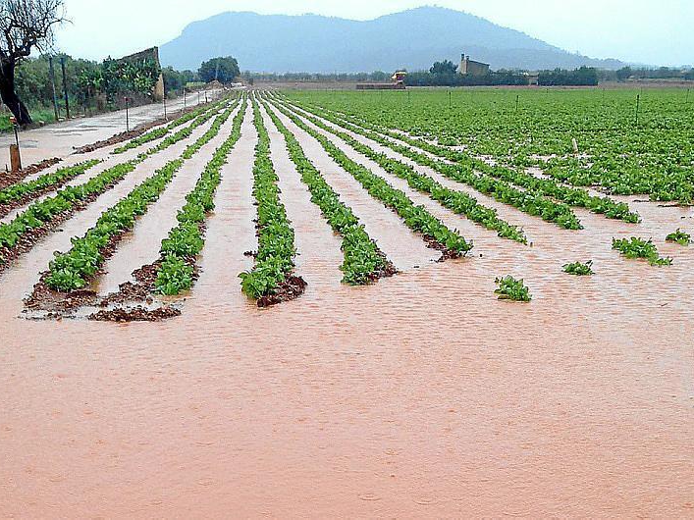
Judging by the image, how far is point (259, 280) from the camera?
856 centimetres

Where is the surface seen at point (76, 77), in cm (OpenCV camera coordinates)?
(-2380, -1609, 6165)

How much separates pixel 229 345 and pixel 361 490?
2790 mm

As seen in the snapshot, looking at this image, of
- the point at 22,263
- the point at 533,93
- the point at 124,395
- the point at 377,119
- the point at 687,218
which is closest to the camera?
the point at 124,395

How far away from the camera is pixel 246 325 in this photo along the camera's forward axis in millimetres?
7582

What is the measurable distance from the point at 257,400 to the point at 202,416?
1.61 feet

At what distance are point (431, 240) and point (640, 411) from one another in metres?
5.83

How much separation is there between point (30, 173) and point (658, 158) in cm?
1770

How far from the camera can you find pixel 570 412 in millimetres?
5600

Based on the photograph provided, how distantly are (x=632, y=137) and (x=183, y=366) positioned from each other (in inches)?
931

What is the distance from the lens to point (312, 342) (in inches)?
279

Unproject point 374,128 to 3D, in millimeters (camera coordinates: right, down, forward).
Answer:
(1321, -6339, 33485)

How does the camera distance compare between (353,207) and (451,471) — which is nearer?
(451,471)

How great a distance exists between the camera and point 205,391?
6.02 metres

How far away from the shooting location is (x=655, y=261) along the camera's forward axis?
9.75m

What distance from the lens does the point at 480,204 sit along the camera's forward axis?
13.9m

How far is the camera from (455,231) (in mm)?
11086

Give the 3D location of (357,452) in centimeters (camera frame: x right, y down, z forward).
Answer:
(8, 140, 508)

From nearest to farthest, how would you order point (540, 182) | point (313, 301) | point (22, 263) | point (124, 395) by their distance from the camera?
point (124, 395) < point (313, 301) < point (22, 263) < point (540, 182)

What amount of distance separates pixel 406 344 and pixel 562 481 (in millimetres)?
2565

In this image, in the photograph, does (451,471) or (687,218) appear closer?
(451,471)

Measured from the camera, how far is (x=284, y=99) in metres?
73.7

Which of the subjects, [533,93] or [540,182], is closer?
[540,182]
